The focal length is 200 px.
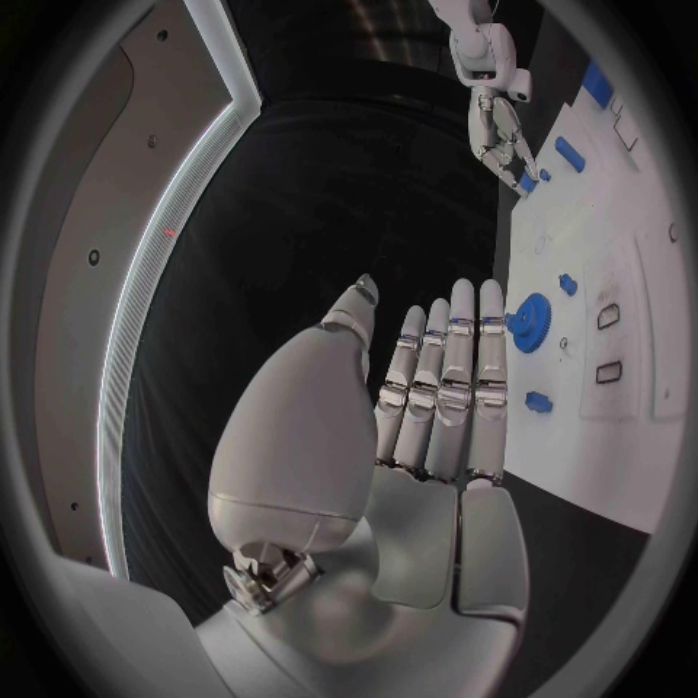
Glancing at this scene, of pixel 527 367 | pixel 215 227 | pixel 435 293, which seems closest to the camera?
pixel 527 367

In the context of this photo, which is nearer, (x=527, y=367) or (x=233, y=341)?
(x=527, y=367)

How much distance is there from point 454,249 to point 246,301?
79.0 cm

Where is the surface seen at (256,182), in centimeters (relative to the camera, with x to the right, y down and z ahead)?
(-48.6, -67.7, 80.0)

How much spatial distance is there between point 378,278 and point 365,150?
0.543 meters

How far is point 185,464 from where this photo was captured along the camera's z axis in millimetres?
605

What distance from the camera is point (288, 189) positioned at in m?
0.752

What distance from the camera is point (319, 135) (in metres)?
0.788

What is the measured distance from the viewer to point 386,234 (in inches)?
26.04

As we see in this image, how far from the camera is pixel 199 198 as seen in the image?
2.937ft

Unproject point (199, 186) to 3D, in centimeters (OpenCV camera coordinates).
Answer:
(-97.4, -82.9, 87.3)

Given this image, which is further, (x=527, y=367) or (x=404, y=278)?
(x=404, y=278)

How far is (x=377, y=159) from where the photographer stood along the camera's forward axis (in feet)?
2.338

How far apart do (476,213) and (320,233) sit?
61.7cm

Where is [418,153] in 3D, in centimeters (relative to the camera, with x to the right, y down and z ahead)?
(29.3, -70.1, 69.1)

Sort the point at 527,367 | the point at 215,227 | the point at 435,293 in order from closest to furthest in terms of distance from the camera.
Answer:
the point at 527,367 → the point at 435,293 → the point at 215,227

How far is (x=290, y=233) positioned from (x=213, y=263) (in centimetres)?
41.7

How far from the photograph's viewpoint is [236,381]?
0.646 meters

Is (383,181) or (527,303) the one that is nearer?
(527,303)

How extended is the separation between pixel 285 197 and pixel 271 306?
0.419 m

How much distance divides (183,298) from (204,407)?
489 millimetres

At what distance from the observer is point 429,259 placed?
24.85 inches

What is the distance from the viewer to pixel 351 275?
65.4 cm
